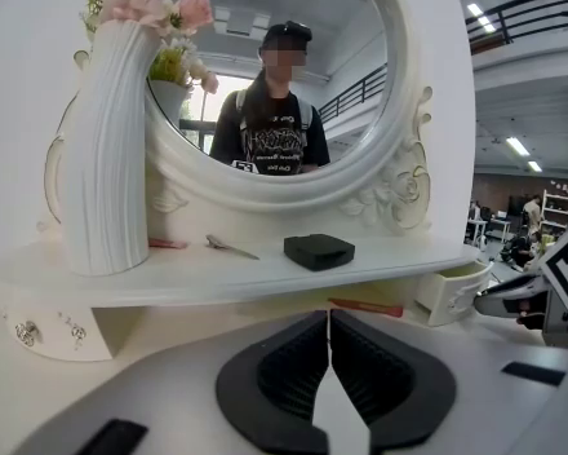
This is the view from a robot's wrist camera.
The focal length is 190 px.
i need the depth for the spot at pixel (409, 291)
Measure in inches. 9.7
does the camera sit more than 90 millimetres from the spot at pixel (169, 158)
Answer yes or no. Yes
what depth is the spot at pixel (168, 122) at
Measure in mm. 218
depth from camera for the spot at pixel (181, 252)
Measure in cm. 23.7
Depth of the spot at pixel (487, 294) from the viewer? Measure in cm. 17.5
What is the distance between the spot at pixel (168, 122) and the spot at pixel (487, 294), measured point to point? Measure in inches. 19.3
